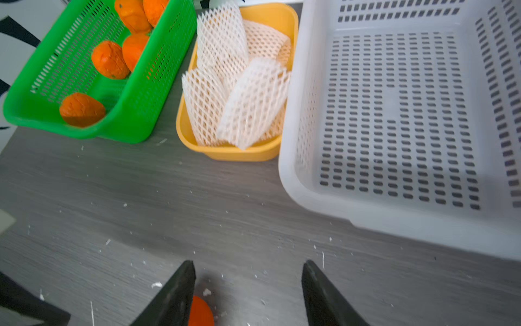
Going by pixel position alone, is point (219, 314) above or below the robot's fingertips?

Point (219, 314) appears below the robot's fingertips in the image.

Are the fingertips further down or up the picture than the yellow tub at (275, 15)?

The fingertips are further down in the picture.

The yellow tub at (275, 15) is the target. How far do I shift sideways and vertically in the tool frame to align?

Go 4 cm to the right and 16 cm up.

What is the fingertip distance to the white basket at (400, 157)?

That's about 25 cm.

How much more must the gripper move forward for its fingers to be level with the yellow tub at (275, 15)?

Around 31 cm forward.

